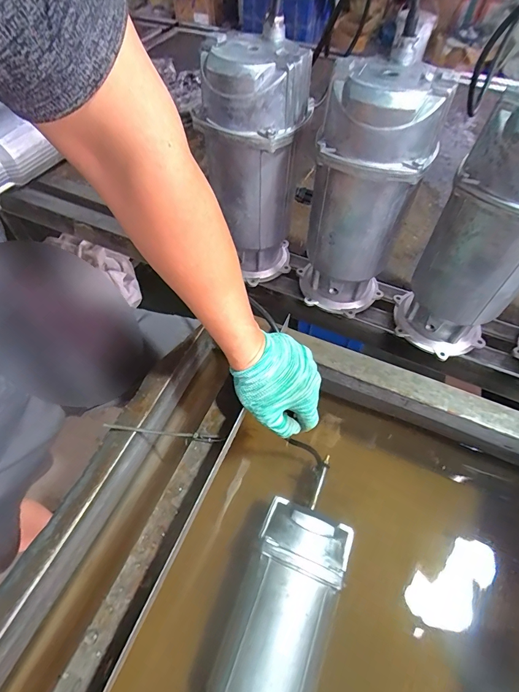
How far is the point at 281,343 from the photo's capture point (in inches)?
17.30

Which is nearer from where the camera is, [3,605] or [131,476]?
[3,605]

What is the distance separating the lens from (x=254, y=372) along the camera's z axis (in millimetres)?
408

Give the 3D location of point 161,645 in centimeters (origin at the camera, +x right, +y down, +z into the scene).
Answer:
(-13.0, 39.6, 46.9)

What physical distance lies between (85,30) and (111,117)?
4.1 cm

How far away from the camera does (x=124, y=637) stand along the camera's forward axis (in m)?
0.336

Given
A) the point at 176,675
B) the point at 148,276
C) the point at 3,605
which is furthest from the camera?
the point at 148,276

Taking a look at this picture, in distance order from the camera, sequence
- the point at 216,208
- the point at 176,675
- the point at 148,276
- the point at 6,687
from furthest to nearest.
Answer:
1. the point at 148,276
2. the point at 176,675
3. the point at 6,687
4. the point at 216,208

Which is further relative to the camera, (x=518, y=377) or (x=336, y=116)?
(x=518, y=377)

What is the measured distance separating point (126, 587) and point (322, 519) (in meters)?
0.253

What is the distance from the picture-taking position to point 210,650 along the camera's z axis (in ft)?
1.574

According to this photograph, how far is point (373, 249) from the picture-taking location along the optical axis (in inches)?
18.20

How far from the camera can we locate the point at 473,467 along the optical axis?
0.544 m

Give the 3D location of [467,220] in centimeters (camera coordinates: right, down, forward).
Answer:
(21.6, -13.0, 36.6)

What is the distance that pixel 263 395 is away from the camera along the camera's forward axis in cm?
40.4

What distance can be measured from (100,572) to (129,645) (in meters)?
0.214

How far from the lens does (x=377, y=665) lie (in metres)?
0.477

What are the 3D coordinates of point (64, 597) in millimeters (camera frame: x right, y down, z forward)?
(-246, 317, 445)

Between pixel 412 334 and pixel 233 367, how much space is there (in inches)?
11.22

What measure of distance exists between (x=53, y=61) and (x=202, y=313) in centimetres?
20.9

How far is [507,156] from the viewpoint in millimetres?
321

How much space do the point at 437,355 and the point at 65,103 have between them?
1.649 feet

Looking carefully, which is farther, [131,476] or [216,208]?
[131,476]
